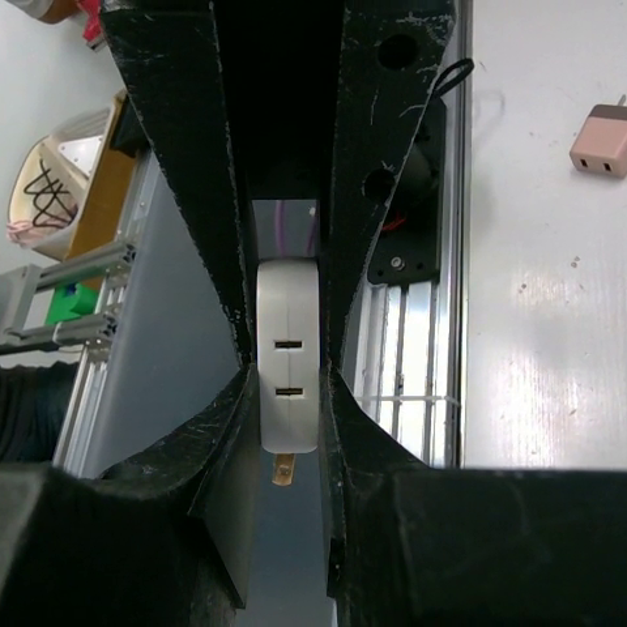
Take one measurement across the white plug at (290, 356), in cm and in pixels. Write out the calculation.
Real size: about 1.6 cm
Endpoints: (257, 357), (318, 356)
Size in pixels = sqrt((318 - 257)^2 + (357 - 356)^2) = 61 px
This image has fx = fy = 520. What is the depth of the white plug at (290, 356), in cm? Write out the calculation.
Distance = focal length * real size / size in pixels = 520 * 1.6 / 61 = 13.6 cm
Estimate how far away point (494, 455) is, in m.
0.375
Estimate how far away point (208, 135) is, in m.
0.113
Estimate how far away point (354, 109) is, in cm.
11.0
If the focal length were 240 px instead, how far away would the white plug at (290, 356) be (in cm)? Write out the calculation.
Distance = focal length * real size / size in pixels = 240 * 1.6 / 61 = 6.3 cm
